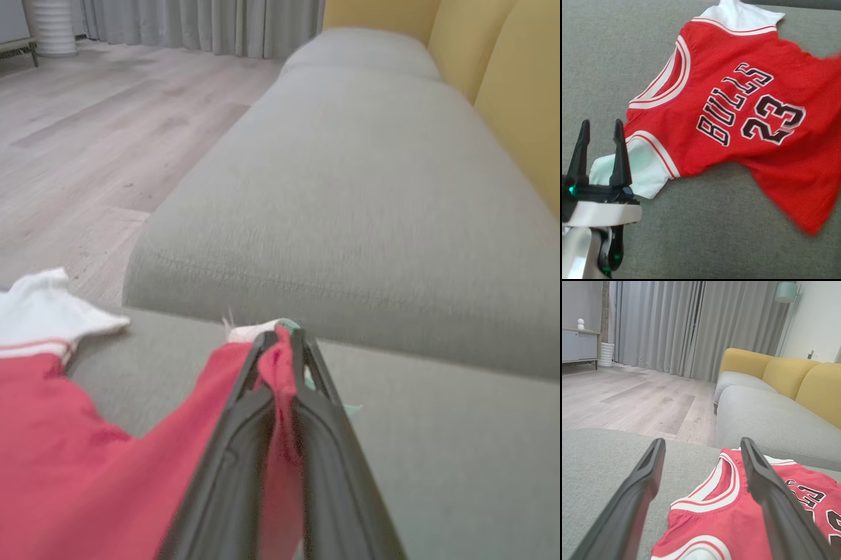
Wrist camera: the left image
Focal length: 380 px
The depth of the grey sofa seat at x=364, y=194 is 50 cm.
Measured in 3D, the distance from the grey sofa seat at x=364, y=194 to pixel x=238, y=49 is 310 cm.
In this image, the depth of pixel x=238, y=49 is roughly 308 cm.
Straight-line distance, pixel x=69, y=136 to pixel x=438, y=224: 158 cm.
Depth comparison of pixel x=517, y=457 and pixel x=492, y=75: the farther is pixel x=492, y=75.
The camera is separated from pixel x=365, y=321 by 40 cm.
